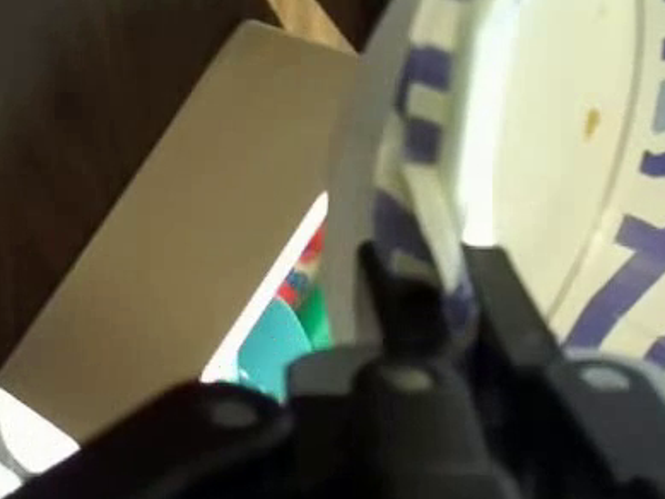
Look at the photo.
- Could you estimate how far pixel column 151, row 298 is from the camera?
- 0.339 meters.
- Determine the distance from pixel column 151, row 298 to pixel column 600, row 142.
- 0.134 meters.
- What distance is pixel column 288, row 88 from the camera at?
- 0.356 meters.
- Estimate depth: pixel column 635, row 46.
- 0.254 meters.
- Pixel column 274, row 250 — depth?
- 0.330 meters.
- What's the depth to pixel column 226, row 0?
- 0.366 meters.
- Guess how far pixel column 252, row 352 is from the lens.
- 0.375 meters.
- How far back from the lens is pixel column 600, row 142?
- 0.260 meters.
